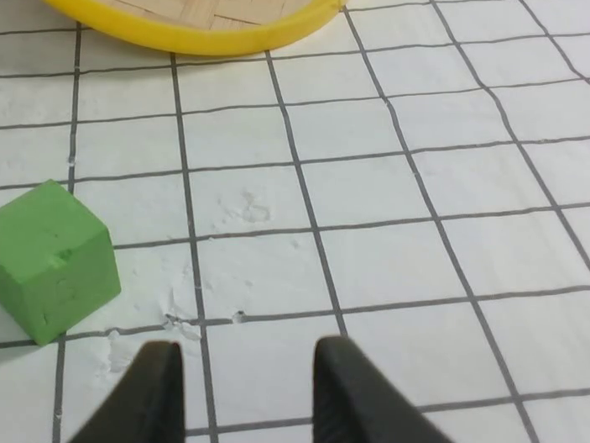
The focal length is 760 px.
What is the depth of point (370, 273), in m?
0.277
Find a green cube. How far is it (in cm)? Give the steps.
Pixel: (42, 240)
Edges: (12, 202), (85, 316)
Size in pixels = sqrt((85 - 12)^2 + (316 - 202)^2) = 135 px
Real size: about 4.6 cm
Distance = focal length * real size / size in pixels = 760 * 4.6 / 135 = 25.9 cm
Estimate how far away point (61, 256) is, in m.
0.241
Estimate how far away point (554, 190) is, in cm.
30.6
